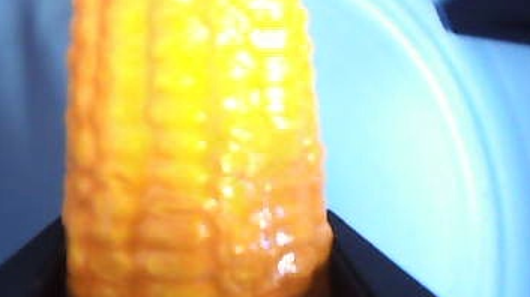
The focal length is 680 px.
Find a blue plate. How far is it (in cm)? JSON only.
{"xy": [458, 159], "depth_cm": 23.1}
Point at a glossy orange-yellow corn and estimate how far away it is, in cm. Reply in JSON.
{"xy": [197, 159], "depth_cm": 8.8}
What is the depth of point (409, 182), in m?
0.227
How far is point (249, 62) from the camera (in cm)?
9.3
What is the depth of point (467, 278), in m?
0.226
